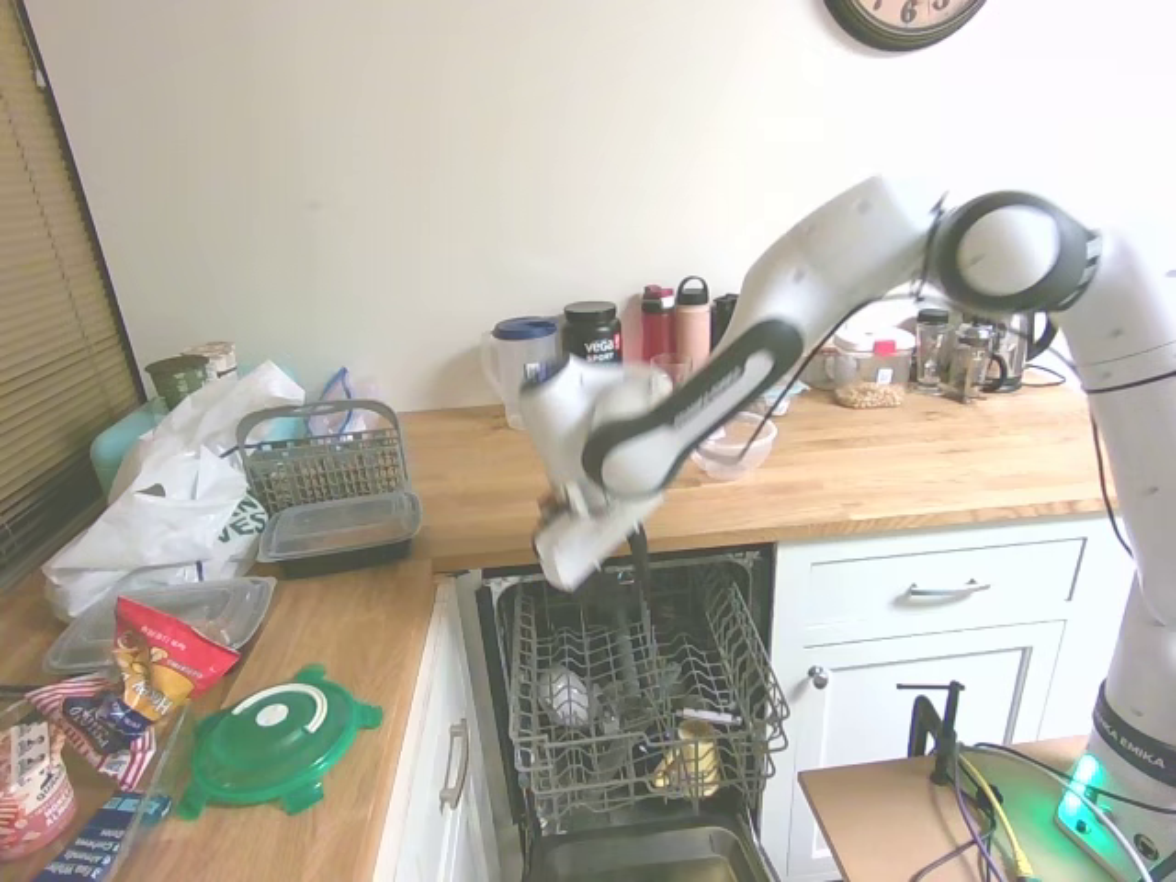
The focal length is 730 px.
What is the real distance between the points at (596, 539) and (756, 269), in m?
0.381
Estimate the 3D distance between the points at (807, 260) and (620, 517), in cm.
39.9
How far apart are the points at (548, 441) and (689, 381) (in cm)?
19.9
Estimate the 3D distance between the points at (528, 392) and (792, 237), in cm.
32.6
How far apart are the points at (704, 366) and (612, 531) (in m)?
0.298
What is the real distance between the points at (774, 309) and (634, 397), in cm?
17.5
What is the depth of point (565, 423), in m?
0.821
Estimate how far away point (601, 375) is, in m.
0.823
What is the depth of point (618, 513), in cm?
92.9
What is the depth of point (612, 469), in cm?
74.2
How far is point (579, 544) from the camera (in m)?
0.896
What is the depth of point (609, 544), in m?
0.927
